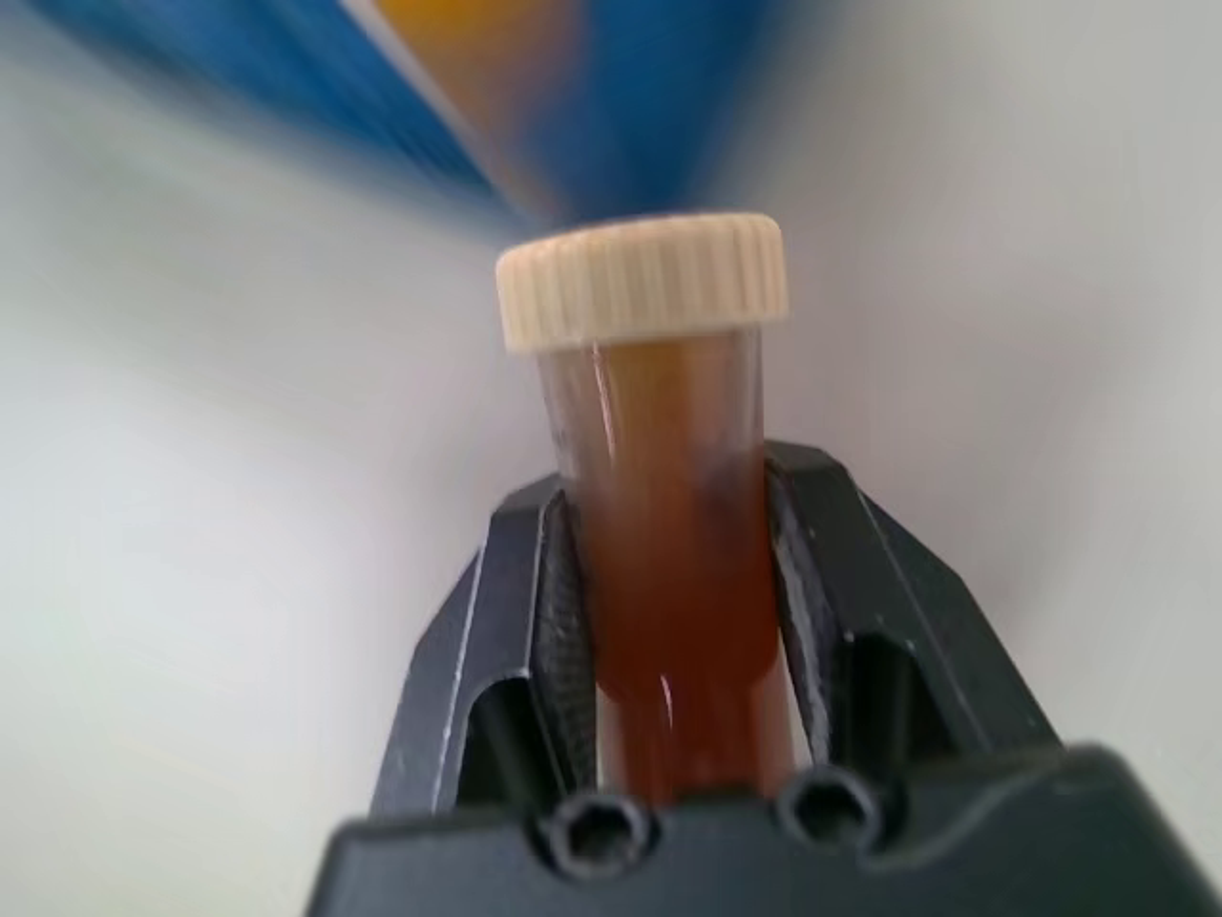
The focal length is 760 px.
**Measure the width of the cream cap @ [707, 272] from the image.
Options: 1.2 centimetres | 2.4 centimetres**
1.2 centimetres

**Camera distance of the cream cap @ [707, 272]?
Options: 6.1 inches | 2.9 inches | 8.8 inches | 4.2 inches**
2.9 inches

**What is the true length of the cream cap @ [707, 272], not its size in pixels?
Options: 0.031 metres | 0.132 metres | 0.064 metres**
0.031 metres

